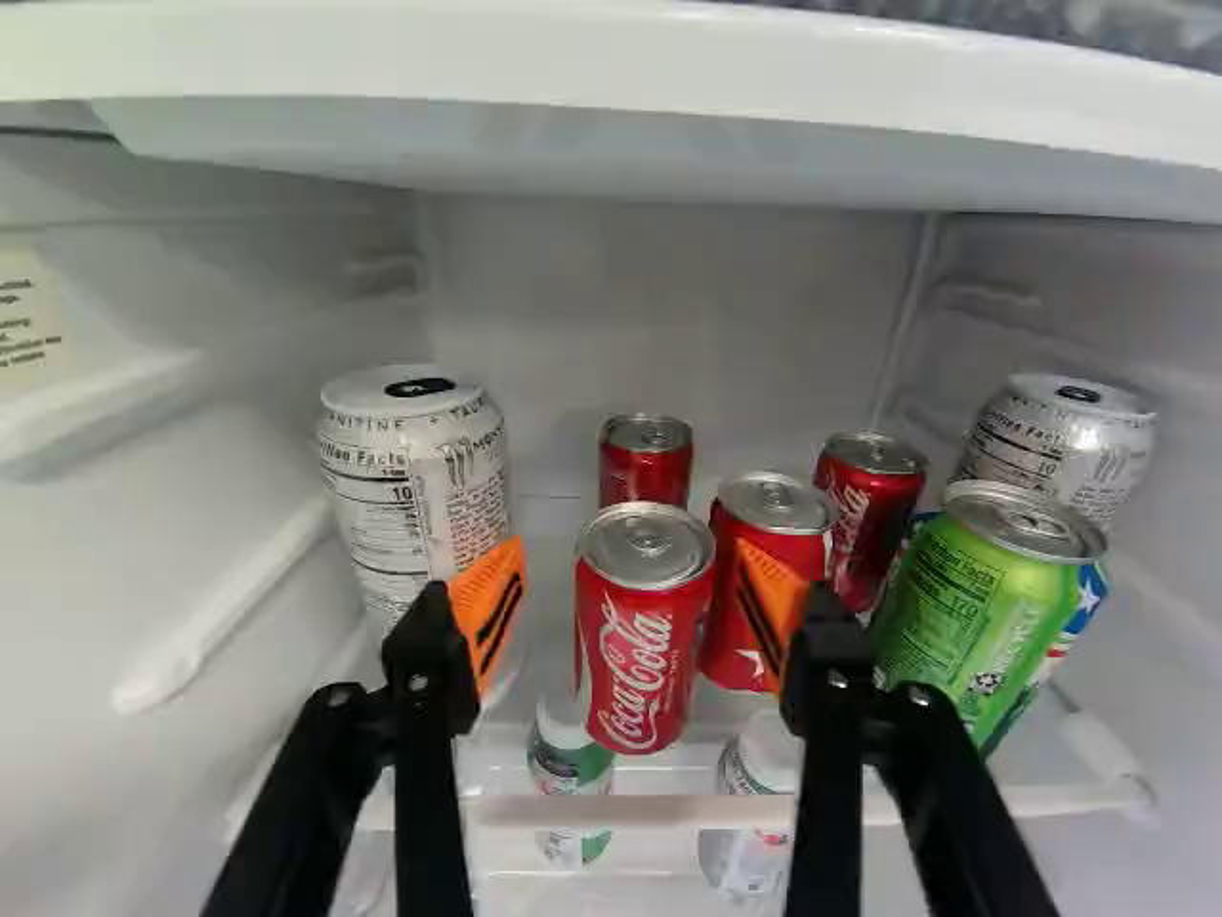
- the silver-white can @ [1054, 444] z-depth (cm): 19
- the red cola can @ [642, 650] est. width (cm): 5
- the red cola can @ [642, 650] longest dimension (cm): 11
- line length the green can @ [982, 602] to the silver-white can @ [1054, 444] (cm): 8
